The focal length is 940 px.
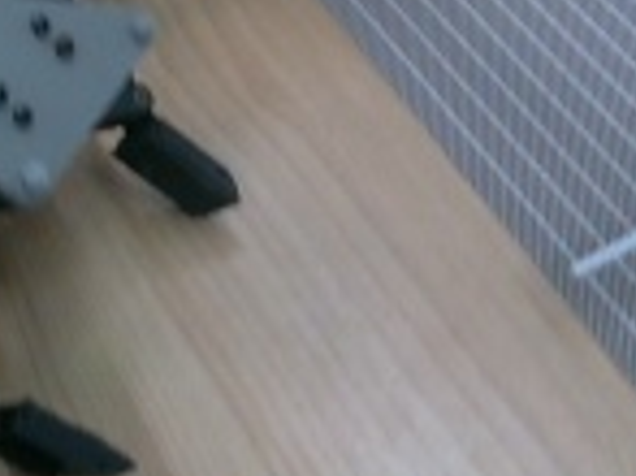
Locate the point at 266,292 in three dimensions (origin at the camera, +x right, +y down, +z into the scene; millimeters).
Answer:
(-17, 18, 312)

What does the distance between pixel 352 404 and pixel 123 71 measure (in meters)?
0.128

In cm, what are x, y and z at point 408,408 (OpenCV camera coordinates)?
(2.8, 5.2, 29.1)

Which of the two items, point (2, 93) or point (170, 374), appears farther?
point (170, 374)

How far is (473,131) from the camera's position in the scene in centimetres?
34.8

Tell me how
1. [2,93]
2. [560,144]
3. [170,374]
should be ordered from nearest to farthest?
[2,93]
[170,374]
[560,144]

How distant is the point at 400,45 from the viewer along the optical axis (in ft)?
1.215

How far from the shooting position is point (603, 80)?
0.362 meters

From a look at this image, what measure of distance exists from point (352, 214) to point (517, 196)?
59 mm

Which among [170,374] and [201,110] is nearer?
[170,374]

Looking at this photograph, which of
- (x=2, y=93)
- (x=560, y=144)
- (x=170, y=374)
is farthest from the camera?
(x=560, y=144)

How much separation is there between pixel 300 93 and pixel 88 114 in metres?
0.151

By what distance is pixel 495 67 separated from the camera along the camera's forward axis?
0.365 m

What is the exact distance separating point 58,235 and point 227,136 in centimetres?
7.1

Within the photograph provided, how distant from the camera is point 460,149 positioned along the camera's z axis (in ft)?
1.127

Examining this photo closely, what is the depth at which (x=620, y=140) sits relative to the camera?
0.347 metres

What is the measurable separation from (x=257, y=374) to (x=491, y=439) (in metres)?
0.074

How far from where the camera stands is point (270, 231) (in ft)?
1.064

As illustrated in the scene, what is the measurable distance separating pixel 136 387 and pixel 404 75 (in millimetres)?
157

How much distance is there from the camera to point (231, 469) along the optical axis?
0.919ft

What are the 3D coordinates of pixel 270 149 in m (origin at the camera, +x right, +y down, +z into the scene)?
(-0.018, -0.033, 0.343)

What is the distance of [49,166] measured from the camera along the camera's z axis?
0.689 ft
